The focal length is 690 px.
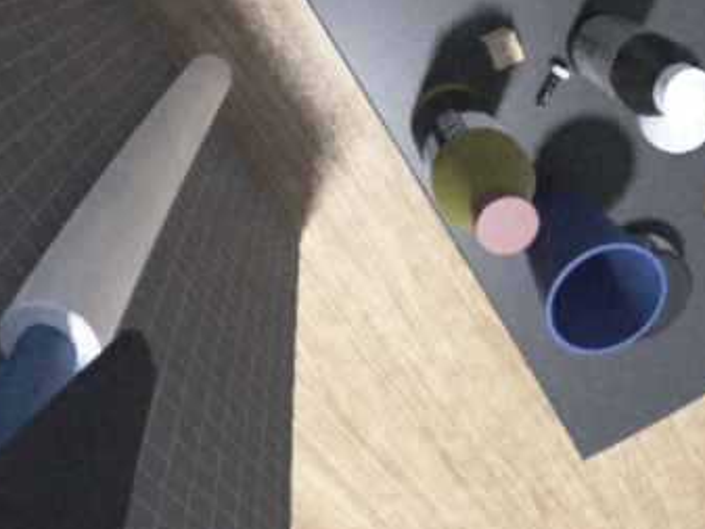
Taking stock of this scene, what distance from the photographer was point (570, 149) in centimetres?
46.6

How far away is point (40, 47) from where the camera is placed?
2.587 ft

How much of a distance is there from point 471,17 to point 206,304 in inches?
23.42

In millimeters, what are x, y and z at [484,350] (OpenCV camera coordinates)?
(315, 208, 1620)

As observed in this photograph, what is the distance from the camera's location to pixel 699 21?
420 millimetres

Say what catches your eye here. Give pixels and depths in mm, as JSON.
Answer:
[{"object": "block", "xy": [503, 49], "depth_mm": 410}, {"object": "bolt", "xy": [551, 84], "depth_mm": 434}, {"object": "bottle", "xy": [639, 67], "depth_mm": 335}, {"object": "cup", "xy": [601, 283], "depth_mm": 456}]

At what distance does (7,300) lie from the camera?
545 mm

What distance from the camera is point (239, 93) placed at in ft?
4.235

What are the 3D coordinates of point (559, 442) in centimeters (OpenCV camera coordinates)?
(56.6, 49.8, 179.6)

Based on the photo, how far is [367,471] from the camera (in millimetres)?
1806

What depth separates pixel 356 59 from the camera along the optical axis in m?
0.430

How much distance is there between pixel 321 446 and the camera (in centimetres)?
175.1
